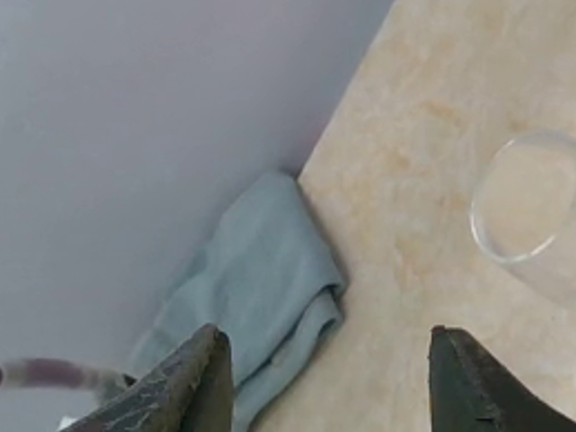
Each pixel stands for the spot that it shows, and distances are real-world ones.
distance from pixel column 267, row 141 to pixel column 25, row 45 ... 25.2 cm
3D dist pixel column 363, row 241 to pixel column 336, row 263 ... 3.0 cm
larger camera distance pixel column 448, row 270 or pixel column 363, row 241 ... pixel column 363, row 241
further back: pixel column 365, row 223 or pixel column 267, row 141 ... pixel column 267, row 141
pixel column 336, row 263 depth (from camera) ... 74.0 cm
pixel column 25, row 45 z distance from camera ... 78.3 cm
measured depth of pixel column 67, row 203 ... 85.1 cm
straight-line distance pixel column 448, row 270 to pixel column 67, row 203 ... 39.5 cm
